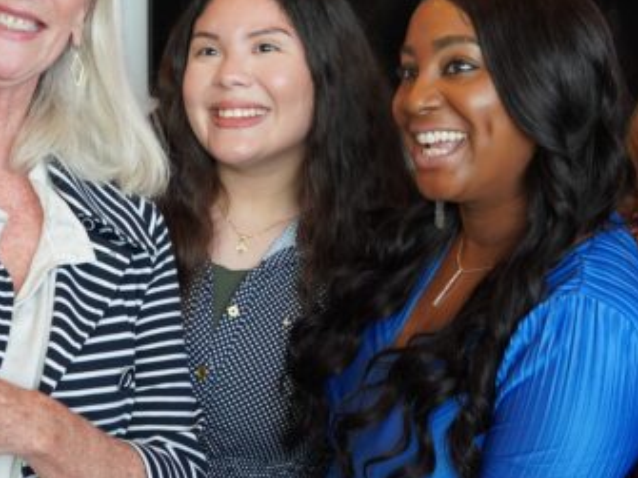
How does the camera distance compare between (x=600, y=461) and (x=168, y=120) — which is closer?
(x=600, y=461)

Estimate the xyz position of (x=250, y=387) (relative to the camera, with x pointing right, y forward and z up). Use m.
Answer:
(-0.10, 1.95, -0.22)

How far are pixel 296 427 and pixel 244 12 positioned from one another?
0.65 meters

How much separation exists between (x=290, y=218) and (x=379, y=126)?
0.73 ft

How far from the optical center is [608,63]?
1741mm

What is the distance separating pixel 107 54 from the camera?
185cm

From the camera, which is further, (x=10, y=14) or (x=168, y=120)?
(x=168, y=120)

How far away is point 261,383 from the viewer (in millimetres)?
1950

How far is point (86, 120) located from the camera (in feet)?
6.00

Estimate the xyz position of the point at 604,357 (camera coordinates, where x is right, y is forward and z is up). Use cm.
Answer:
(34, 153, -14)

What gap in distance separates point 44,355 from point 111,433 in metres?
0.14

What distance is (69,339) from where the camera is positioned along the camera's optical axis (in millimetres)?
1615

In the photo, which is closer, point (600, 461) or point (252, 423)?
point (600, 461)

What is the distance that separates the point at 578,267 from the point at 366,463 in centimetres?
38

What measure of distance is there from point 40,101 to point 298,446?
2.04ft

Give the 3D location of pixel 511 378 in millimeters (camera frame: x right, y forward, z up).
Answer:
(232, 1566, -167)

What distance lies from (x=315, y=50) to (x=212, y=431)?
609 millimetres

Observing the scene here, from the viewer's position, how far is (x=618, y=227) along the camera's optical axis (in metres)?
1.74

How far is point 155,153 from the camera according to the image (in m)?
1.87

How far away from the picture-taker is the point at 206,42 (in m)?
2.08

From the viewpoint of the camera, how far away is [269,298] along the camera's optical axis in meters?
1.99
